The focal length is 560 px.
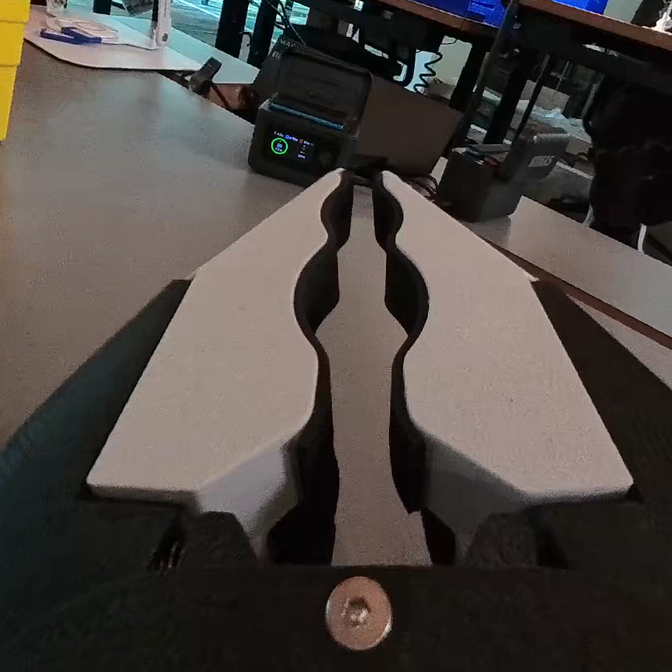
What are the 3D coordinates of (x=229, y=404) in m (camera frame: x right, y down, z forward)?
(-0.014, 0.008, 0.079)

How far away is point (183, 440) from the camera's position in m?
0.075

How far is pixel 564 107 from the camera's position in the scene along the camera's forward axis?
3.876 m

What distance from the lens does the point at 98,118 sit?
16.49 inches

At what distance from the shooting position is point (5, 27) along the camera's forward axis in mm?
295

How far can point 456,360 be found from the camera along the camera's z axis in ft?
0.270

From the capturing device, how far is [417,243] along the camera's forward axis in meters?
0.103

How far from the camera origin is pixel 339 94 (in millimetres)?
420

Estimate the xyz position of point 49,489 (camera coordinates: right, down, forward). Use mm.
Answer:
(-33, 16, 71)

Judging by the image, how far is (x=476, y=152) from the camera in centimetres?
43.2

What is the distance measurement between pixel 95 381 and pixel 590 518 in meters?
0.065

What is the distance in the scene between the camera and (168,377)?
82 mm

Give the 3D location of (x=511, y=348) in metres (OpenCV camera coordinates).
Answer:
(0.026, 0.001, 0.083)
